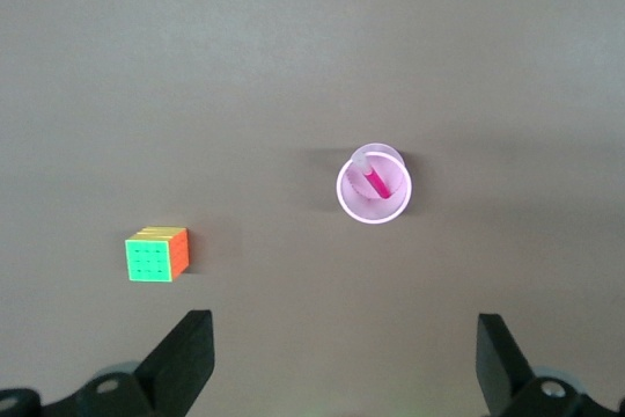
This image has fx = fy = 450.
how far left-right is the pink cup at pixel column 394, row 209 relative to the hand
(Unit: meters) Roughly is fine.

0.04 m right

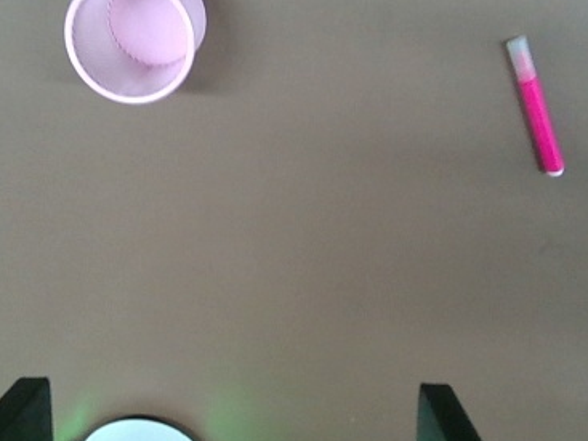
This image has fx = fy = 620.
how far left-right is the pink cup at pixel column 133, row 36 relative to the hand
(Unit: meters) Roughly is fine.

0.11 m left

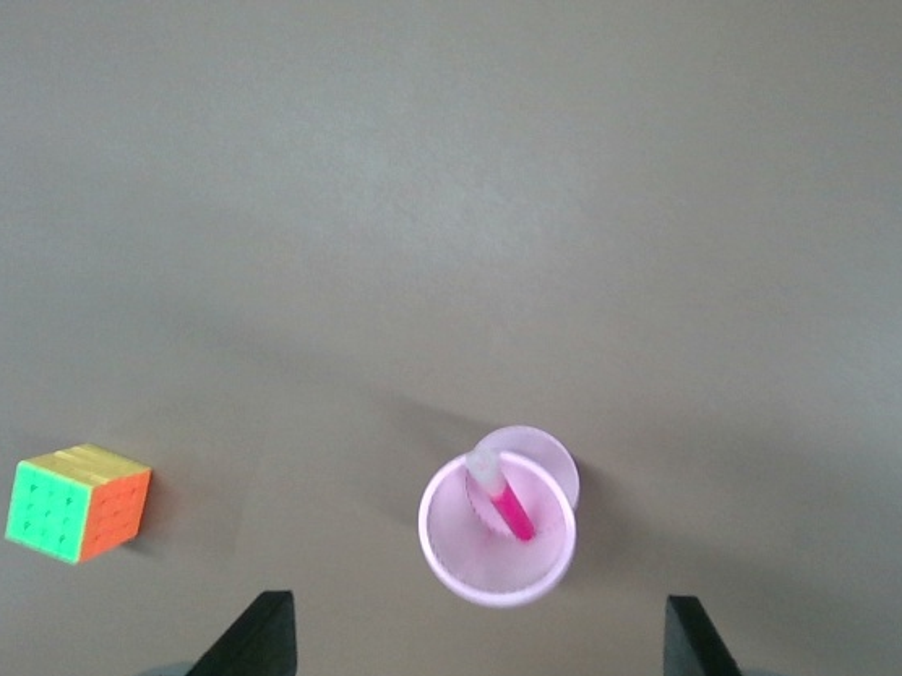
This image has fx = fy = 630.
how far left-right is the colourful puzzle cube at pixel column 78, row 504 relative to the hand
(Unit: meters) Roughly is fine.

0.30 m left

